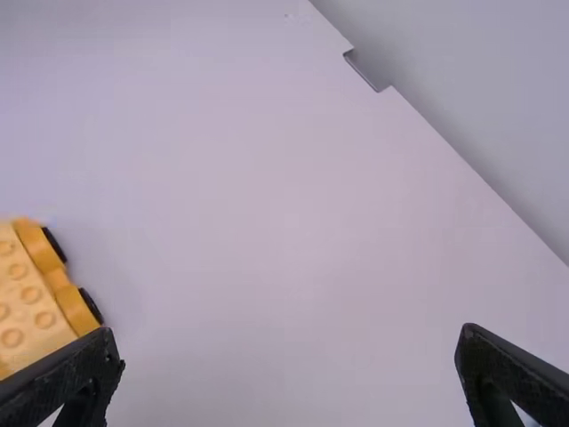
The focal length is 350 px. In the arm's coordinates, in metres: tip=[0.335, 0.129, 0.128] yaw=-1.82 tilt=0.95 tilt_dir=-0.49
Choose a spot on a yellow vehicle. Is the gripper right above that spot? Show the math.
Yellow vehicle: at (46, 311)
Going straight down, the gripper lands at: (209, 372)
Error right in the picture ≈ -0.095 m
Error up in the picture ≈ 0.027 m
Picture right, in the arm's axes = (cos(yaw), sin(yaw)) = (cos(-1.82), sin(-1.82)) = (-0.247, -0.969)
Picture up, in the arm's axes = (-sin(yaw), cos(yaw)) = (0.969, -0.247)
Move = error right × picture right + error up × picture up = -0.095 × (-0.247, -0.969) + 0.027 × (0.969, -0.247) = (0.050, 0.085) m
Target = tip + move = (0.335, 0.129) + (0.050, 0.085) = (0.385, 0.214) m
Distance to move = √(0.050² + 0.085²) = 0.099 m
Lined up (within 0.02 m)? 0.099 ≥ 0.02, so no
